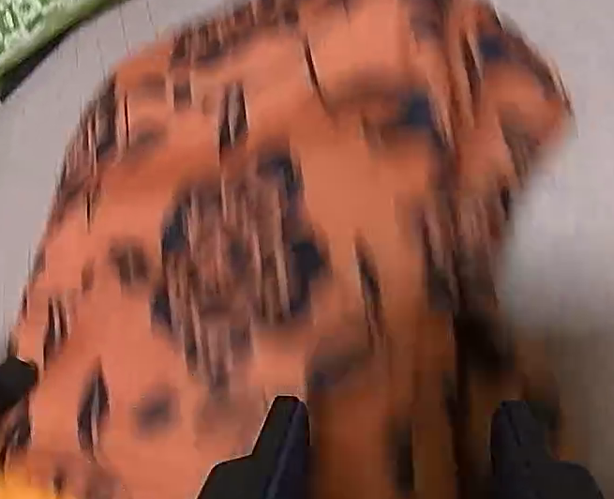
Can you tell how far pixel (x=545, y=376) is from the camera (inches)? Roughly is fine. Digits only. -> 6
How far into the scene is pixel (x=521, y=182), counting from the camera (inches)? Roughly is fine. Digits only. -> 7
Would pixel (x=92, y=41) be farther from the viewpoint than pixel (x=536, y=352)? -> Yes.
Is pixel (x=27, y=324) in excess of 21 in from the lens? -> No.
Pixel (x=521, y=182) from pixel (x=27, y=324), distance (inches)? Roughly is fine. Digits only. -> 8
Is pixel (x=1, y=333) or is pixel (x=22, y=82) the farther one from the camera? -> pixel (x=22, y=82)
